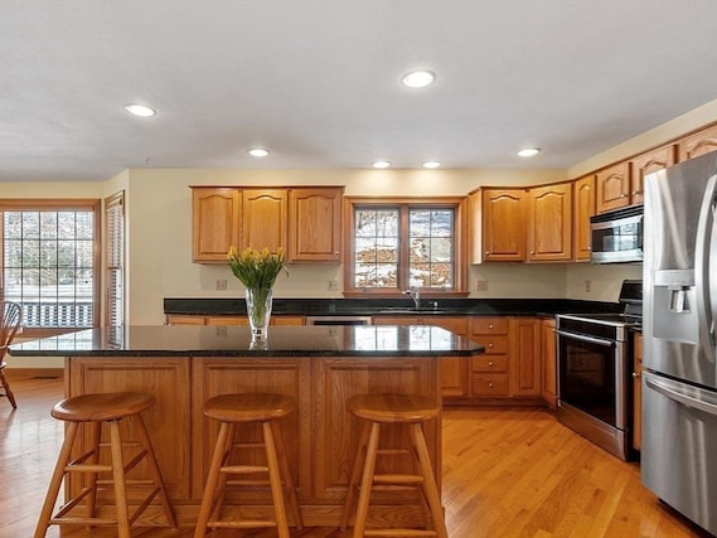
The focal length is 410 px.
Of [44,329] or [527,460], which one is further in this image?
[44,329]

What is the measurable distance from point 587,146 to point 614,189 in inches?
23.6

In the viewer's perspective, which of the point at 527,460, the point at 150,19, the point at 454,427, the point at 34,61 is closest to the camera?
the point at 150,19

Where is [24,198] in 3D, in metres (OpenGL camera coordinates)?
(-4.15, 0.88, -5.02)

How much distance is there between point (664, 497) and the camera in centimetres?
223

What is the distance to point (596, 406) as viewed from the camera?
3140 millimetres

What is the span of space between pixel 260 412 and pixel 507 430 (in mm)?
2495

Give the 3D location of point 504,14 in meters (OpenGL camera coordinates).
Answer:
(0.65, 1.14, -1.88)

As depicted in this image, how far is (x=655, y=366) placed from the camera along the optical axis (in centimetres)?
232

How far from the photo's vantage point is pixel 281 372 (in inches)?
81.2

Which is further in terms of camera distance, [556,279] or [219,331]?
[556,279]

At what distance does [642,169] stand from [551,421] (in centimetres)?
219

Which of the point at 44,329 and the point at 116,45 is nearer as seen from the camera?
the point at 116,45

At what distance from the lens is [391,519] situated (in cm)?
205

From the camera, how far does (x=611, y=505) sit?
7.63ft

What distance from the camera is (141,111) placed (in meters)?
2.90

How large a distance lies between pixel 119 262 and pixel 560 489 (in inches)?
189

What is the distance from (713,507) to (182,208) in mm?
4780

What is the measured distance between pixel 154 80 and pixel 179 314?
239 centimetres

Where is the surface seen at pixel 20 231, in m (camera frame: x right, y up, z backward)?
(-4.24, 0.47, -5.07)

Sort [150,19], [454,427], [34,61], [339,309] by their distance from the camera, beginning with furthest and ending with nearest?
[339,309], [454,427], [34,61], [150,19]

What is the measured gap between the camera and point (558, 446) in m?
3.13

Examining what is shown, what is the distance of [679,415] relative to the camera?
7.12 feet
